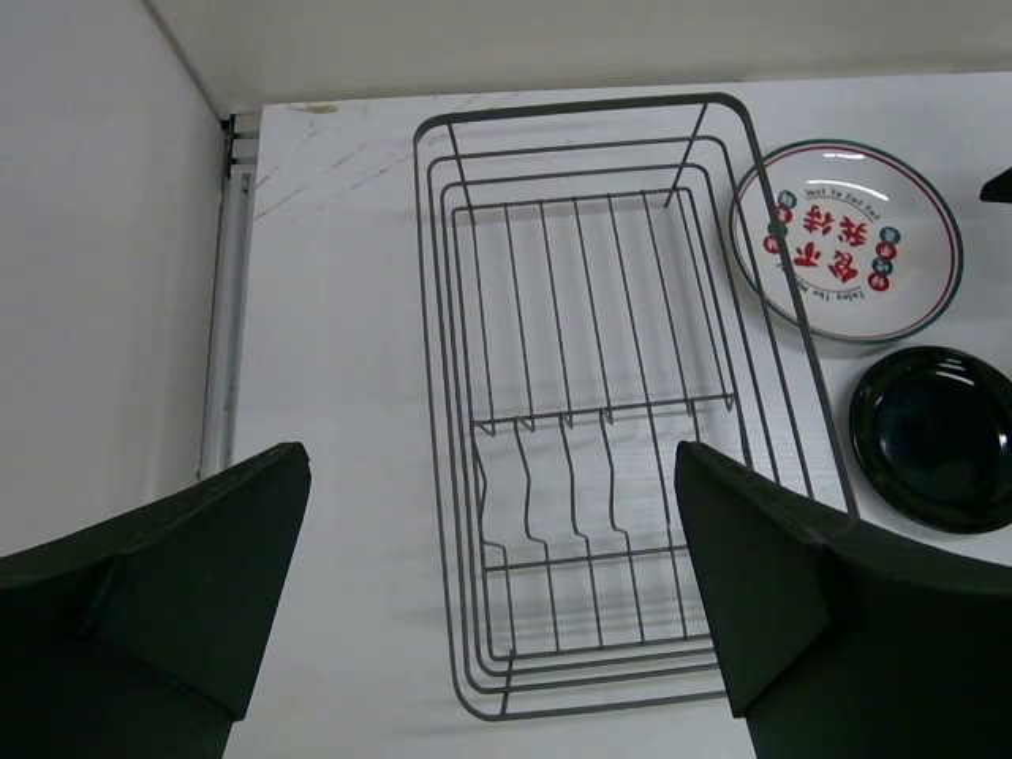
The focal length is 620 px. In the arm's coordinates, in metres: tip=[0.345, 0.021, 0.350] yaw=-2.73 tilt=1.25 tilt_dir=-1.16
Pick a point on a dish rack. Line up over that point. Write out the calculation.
Dish rack: at (598, 336)
Where the gripper would land: (504, 565)
Error right in the image ≈ 0.080 m
Error up in the image ≈ 0.183 m
Image right, in the arm's axes = (cos(yaw), sin(yaw)) = (cos(-2.73), sin(-2.73)) = (-0.916, -0.400)
Image up, in the arm's axes = (-sin(yaw), cos(yaw)) = (0.400, -0.916)
Move = error right × image right + error up × image up = 0.080 × (-0.916, -0.400) + 0.183 × (0.400, -0.916) = (0.000, -0.200) m
Goal = tip + move = (0.345, 0.021) + (0.000, -0.200) = (0.345, -0.179) m
Length of the move = √(0.000² + (-0.200)²) = 0.200 m
Lined up before the move (within 0.02 m)? 0.200 ≥ 0.02, so no
